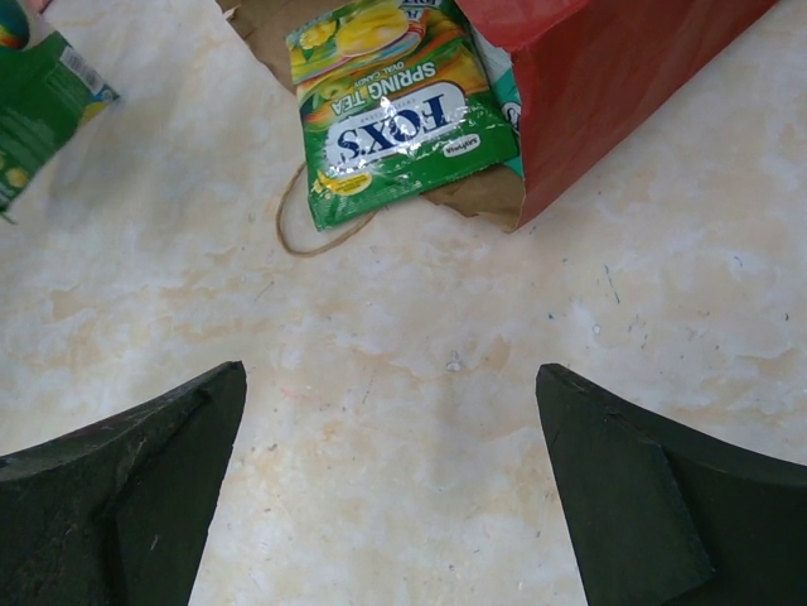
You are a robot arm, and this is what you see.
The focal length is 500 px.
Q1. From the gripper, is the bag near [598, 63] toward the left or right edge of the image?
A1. right

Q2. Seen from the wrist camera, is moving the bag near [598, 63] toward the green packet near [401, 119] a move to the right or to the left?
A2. left

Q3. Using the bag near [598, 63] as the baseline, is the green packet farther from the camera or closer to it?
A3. farther

